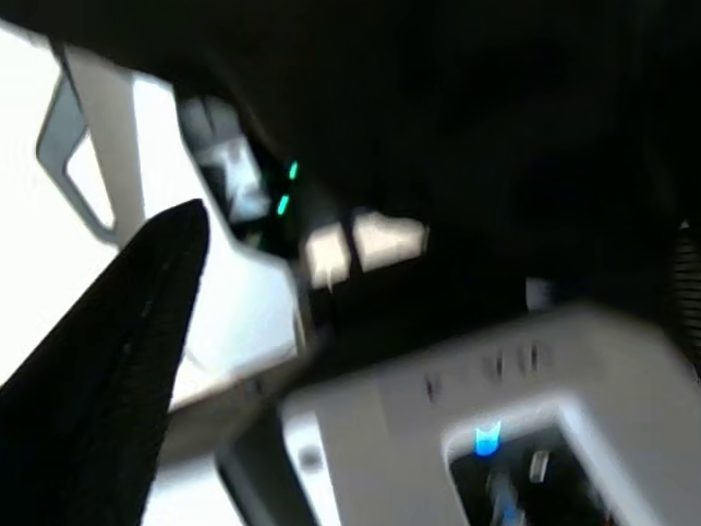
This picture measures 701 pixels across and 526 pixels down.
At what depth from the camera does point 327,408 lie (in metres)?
0.338

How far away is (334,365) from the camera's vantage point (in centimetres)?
36.2

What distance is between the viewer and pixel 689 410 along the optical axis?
0.275 m

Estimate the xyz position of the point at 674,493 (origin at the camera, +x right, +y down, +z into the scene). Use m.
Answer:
(0.116, 0.083, 0.248)

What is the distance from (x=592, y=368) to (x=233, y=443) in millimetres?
170

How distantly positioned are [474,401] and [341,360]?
2.99 inches

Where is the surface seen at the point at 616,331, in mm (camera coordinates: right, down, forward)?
(122, 31, 321)

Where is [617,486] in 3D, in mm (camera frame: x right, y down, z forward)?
(100, 84, 262)

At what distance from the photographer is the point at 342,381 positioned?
1.145 feet

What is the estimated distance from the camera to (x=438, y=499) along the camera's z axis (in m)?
0.278

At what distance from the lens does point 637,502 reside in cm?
25.3

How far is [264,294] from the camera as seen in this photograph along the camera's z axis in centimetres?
83.8

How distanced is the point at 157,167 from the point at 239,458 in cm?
44.6

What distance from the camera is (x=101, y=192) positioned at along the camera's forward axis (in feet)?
2.477

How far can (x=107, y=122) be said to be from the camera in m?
0.690
